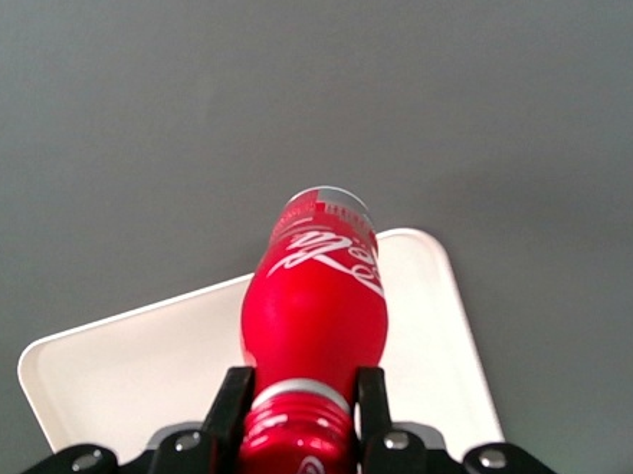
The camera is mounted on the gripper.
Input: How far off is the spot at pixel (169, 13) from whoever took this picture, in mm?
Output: 408mm
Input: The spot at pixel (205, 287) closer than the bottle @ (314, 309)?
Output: no
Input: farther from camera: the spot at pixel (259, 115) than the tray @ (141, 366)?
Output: no
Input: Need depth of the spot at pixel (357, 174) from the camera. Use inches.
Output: 17.1in
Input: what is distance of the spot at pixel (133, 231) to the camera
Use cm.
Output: 45.9cm
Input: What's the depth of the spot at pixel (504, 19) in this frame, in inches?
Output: 15.6in
